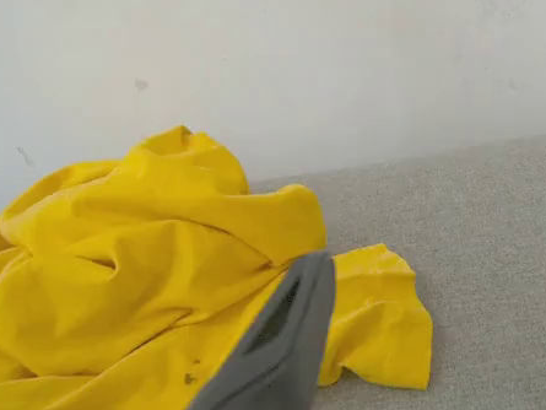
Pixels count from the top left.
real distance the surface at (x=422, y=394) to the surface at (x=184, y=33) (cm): 38.0
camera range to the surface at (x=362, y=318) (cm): 24.7
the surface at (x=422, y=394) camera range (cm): 23.7
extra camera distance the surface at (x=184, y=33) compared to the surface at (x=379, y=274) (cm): 25.5
